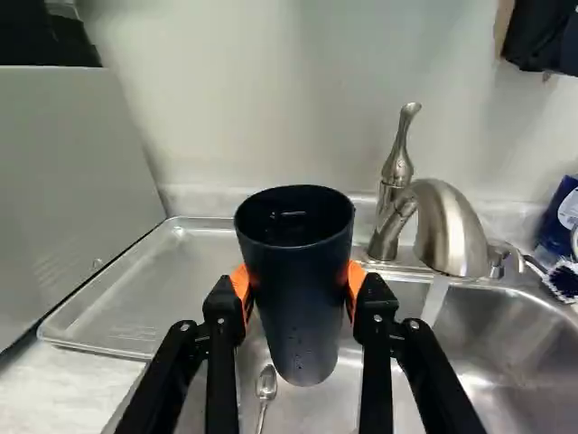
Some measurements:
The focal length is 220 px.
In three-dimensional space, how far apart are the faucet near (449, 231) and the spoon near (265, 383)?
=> 392 mm
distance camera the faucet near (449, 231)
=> 164 mm
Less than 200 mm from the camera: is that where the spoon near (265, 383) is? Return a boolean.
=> false
